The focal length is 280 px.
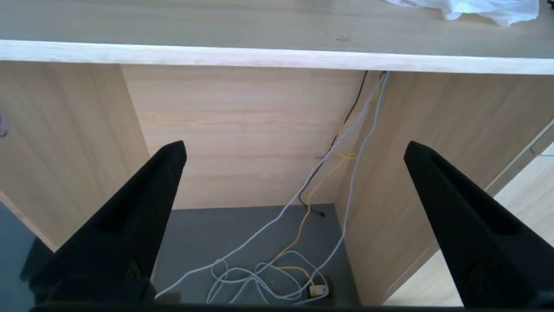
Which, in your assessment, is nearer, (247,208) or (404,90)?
(404,90)

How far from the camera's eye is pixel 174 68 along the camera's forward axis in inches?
30.89

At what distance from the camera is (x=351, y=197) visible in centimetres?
111.2

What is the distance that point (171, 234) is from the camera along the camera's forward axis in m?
1.17

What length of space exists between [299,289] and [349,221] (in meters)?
0.32

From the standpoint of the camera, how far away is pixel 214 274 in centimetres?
108.4

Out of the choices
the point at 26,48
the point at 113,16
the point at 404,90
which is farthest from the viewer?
the point at 404,90

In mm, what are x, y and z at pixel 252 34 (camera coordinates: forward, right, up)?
(303, -29, 139)

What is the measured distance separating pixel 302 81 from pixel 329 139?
0.26m

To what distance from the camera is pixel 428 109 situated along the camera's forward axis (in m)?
0.68

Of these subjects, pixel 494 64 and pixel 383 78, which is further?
pixel 383 78

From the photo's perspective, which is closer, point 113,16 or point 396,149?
point 113,16

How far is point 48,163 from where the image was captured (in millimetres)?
502

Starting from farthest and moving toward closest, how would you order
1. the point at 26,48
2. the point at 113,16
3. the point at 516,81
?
the point at 516,81 → the point at 113,16 → the point at 26,48

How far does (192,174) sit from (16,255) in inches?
25.69

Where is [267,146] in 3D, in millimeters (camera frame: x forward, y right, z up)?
(1027, -42, 66)

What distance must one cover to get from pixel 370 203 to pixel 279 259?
1.384 feet

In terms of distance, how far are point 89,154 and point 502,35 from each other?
0.75 m

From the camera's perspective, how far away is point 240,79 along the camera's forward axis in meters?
0.83

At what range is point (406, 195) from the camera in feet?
2.54

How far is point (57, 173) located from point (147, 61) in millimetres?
395

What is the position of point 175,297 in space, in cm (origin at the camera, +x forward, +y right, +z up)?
(104.2, -37.6, -47.1)

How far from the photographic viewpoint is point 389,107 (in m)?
0.84
